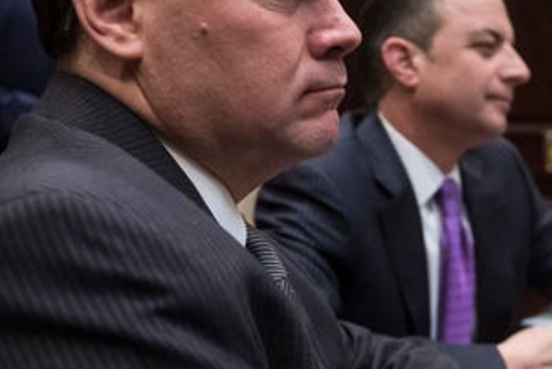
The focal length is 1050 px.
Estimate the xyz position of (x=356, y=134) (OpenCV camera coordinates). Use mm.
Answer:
(160, -98, 2074)

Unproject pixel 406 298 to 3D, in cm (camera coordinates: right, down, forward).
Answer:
(24, 21, 192)

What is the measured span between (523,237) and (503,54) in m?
0.38

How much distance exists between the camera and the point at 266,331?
2.67ft

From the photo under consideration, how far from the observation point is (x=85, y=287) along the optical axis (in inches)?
27.4

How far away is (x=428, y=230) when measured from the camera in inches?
79.8

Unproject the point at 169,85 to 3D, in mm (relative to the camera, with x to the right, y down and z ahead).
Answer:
(-93, -88, 951)

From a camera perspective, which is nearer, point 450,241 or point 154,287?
point 154,287

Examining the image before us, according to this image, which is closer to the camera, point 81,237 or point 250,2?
point 81,237

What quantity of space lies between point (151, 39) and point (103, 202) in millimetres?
260

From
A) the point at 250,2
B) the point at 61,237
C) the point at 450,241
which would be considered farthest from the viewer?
the point at 450,241

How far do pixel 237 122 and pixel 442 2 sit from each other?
1267 mm

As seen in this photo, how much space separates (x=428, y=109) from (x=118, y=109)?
4.00 ft

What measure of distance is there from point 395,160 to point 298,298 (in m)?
0.88

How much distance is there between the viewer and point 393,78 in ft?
6.96

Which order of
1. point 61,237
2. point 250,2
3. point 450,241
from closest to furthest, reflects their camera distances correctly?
point 61,237 < point 250,2 < point 450,241

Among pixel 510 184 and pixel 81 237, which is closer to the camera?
pixel 81 237

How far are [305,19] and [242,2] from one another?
7 centimetres

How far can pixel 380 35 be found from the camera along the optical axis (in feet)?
7.26

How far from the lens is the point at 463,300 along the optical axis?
2014 millimetres

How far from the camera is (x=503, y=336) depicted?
210 centimetres

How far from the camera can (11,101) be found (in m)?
2.57

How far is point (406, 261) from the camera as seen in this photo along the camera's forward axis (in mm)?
1920
